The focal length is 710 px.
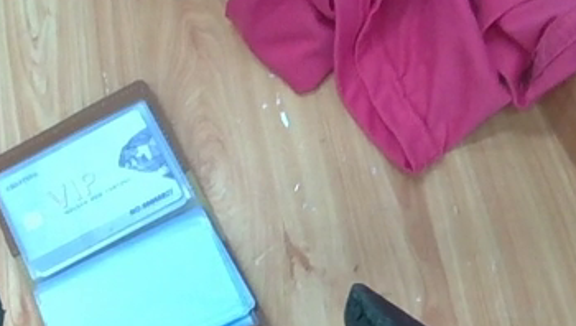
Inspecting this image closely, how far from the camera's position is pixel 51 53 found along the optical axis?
398 millimetres

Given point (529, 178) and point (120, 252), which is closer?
point (120, 252)

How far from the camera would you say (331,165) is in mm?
378

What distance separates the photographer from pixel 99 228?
13.80 inches

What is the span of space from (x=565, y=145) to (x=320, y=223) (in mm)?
130

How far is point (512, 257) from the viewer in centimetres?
36.4

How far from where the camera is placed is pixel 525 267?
0.36 metres

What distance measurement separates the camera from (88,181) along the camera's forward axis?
35.9 cm

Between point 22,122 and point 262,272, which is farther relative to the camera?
point 22,122

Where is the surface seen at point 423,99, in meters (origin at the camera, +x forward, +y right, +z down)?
(0.381, 0.068, -0.032)

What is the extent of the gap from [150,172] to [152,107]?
3.6 cm

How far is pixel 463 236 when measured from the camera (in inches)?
14.43

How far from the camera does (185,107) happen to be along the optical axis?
1.272 ft

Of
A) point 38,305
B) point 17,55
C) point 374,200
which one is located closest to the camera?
point 38,305

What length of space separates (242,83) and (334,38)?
5.6 cm

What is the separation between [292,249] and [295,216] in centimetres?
1.7

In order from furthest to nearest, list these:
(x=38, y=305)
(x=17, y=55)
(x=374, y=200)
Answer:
(x=17, y=55)
(x=374, y=200)
(x=38, y=305)

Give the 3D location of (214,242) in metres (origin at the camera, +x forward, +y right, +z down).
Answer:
(0.353, -0.037, 0.040)

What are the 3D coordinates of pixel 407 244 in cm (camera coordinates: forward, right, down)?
(36.5, 5.9, 4.1)

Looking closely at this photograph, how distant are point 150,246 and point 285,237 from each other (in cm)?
6.9

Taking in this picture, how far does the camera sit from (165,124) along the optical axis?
379mm

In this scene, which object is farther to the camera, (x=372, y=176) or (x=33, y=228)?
(x=372, y=176)

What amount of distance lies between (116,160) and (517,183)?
8.08 inches
